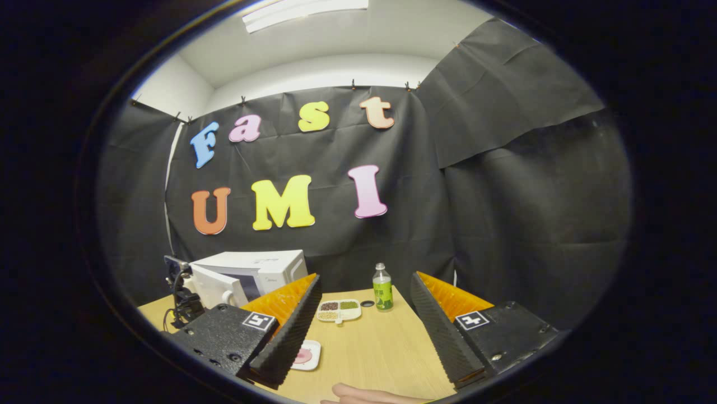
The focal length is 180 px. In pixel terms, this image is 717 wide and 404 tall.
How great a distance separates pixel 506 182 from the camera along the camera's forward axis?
50.7 centimetres

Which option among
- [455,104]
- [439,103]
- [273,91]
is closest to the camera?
[455,104]

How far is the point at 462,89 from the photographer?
1.925ft

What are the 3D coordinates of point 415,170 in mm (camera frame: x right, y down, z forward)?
(304, -222, 921)

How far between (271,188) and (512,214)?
43.45 inches

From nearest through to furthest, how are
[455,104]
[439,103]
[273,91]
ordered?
1. [455,104]
2. [439,103]
3. [273,91]

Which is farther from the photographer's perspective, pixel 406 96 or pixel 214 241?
pixel 406 96

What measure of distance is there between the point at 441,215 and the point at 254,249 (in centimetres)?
103.0

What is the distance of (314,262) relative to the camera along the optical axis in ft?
2.726

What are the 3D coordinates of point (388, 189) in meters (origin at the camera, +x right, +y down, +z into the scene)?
(0.146, -0.095, 0.902)

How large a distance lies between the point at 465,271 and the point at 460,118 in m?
0.881

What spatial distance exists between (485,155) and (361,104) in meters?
0.777

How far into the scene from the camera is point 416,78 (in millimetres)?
1033

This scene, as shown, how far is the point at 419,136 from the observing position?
0.936m

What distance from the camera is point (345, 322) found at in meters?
0.485

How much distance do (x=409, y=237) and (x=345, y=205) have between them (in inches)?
15.12

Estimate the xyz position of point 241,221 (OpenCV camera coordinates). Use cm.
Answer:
(-63.8, 9.2, 80.4)

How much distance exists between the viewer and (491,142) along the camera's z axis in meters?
0.536

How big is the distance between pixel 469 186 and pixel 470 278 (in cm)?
52.3

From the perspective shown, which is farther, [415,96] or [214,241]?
[415,96]

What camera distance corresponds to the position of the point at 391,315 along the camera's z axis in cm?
51.1

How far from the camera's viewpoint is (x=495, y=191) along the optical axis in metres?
0.570
